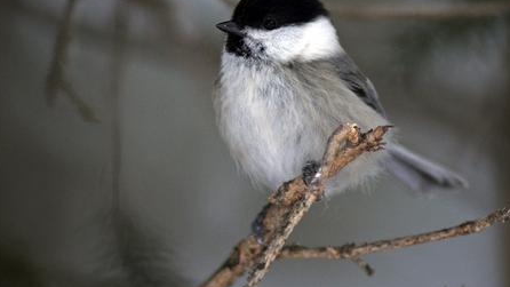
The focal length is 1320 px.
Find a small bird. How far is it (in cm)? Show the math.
Position in the image: (301, 96)
Opposite edges: (230, 21), (417, 190)
Apparent size = sqrt((417 - 230)^2 + (190 - 21)^2) = 252 px
Physical size: about 8.3 cm
Distance = focal length * physical size / apparent size = 1320 * 8.3 / 252 = 43.5 cm
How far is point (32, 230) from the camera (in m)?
0.54
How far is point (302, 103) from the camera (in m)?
0.43
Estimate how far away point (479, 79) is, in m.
0.55
